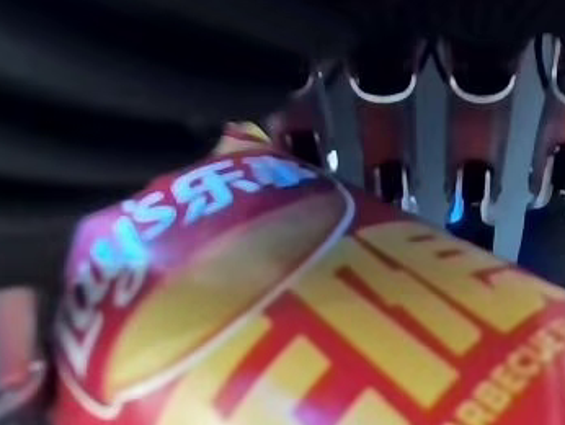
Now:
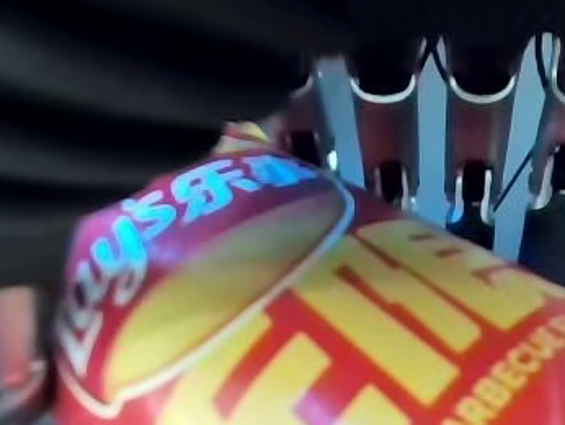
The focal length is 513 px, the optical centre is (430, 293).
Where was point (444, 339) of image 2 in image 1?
moved
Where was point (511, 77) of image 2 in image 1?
on the gripper
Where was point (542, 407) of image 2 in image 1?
moved
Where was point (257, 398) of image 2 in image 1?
moved
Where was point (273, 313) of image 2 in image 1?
moved
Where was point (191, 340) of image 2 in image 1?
moved
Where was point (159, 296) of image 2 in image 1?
moved
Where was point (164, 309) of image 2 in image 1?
moved
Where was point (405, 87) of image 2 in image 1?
on the gripper
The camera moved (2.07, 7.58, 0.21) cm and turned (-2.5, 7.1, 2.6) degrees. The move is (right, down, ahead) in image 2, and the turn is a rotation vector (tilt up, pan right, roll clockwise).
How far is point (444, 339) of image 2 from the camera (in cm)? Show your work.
Match in image 1: it moved, so can't triangulate
Estimated depth: about 6.9 cm
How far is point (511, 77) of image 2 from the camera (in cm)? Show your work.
Match in image 1: it moves with the camera, so can't triangulate
Estimated depth: about 11.0 cm
